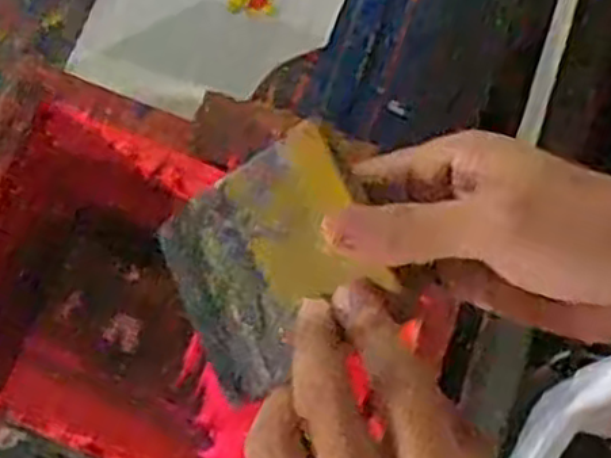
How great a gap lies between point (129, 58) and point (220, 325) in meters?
0.25

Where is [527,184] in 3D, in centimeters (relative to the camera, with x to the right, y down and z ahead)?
(7.9, -1.5, 34.5)

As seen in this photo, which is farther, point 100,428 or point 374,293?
point 100,428

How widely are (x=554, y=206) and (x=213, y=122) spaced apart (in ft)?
0.67

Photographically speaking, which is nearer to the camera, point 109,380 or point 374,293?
point 374,293

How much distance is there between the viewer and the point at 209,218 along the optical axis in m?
0.39

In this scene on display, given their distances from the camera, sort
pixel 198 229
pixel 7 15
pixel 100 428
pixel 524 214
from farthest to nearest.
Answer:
pixel 7 15 → pixel 100 428 → pixel 198 229 → pixel 524 214

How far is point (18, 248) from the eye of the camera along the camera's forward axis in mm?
489

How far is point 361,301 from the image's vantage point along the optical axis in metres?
0.34

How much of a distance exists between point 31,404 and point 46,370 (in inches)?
0.78

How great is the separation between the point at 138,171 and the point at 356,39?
0.17 metres

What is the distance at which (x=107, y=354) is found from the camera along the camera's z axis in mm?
496

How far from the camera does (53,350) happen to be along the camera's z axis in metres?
0.49

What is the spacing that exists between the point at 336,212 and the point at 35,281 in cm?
21.2

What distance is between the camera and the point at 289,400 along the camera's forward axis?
0.31 m

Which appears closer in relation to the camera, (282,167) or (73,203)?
(282,167)

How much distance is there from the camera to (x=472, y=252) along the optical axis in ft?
1.12

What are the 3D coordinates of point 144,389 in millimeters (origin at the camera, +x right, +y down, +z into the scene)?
(-87, 87, 494)

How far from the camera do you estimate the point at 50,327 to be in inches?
19.25

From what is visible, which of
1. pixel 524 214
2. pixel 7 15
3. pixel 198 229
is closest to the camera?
pixel 524 214

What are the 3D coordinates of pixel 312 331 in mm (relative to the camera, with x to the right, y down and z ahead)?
(2, 36, 332)

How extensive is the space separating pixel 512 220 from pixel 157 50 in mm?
303

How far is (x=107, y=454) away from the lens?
47.0 centimetres
